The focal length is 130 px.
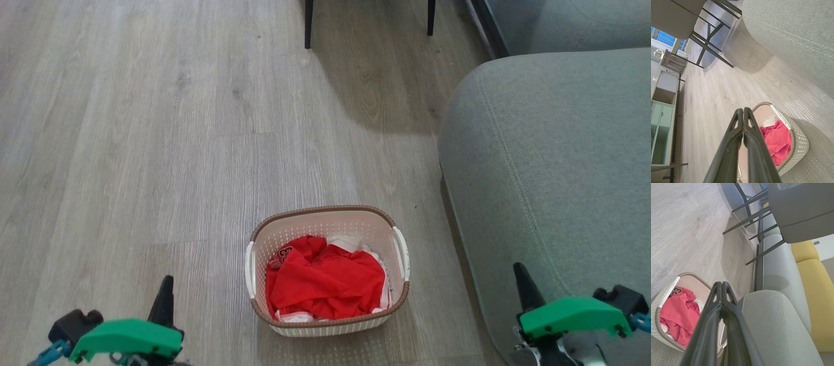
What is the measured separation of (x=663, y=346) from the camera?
1.395 ft

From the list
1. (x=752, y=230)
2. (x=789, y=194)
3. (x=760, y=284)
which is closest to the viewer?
(x=789, y=194)

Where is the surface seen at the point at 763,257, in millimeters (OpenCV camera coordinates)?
(233, -197, 1476)

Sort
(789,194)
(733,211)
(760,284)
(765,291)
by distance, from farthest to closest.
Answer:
(733,211) → (760,284) → (789,194) → (765,291)

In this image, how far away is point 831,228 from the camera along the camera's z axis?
36.16 inches

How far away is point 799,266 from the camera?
2.07 m

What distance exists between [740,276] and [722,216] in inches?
22.58

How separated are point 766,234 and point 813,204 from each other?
3.513 ft

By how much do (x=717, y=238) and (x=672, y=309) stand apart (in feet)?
2.16

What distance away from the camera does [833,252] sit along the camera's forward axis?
8.080 feet

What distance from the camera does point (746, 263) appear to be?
49.82 inches

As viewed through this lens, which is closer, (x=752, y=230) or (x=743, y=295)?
(x=743, y=295)

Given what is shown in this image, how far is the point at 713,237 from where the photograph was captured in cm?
90.4

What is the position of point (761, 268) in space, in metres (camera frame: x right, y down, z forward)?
(0.193, -0.068, 1.369)

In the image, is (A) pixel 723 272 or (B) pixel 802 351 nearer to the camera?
(B) pixel 802 351

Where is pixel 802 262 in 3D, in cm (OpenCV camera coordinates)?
(92.0, -19.4, 210.0)

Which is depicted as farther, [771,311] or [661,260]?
[771,311]

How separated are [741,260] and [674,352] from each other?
90.7cm

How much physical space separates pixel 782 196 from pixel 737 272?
2.075 ft

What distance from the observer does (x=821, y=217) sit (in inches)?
34.18

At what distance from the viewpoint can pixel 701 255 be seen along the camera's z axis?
0.74 metres

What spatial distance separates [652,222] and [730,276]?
589mm

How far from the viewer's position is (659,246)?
514 mm
